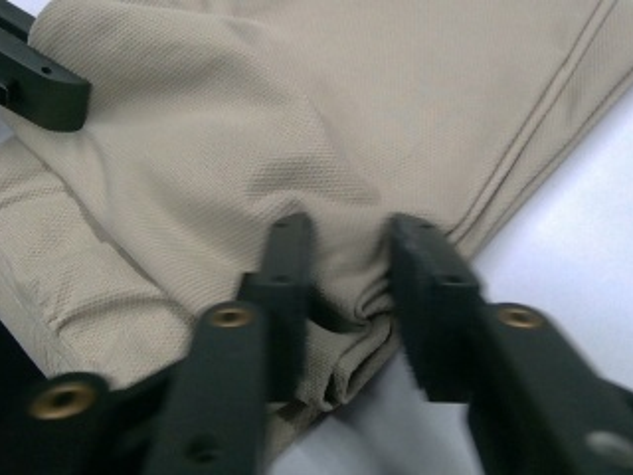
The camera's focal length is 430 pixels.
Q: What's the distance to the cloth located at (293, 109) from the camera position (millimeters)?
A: 113 millimeters.
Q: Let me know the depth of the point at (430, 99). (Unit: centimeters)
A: 14.4 centimeters.
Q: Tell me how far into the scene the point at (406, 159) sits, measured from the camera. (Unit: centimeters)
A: 12.5 centimeters.
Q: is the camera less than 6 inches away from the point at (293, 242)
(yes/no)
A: Yes.
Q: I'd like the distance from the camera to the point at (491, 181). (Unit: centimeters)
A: 11.6 centimeters.
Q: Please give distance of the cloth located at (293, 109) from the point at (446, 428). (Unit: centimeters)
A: 8.7 centimeters.
